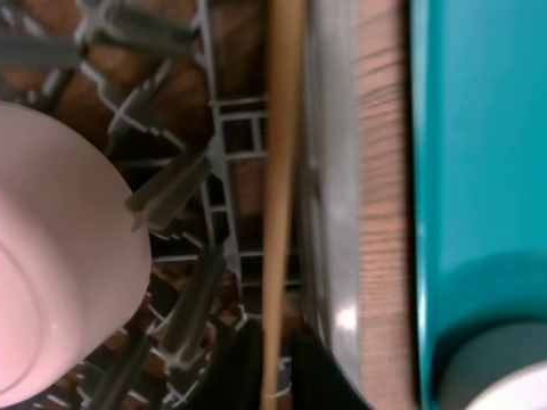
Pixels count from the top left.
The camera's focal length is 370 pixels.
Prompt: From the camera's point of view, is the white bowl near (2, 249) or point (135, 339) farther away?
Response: point (135, 339)

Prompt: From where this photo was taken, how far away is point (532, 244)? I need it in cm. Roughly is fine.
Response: 20 cm

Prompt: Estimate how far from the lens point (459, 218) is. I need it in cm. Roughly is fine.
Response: 20 cm

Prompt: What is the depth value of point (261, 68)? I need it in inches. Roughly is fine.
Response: 7 in

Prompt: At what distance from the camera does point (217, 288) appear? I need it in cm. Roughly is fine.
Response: 17 cm

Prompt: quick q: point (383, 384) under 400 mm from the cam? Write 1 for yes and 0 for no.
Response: 1

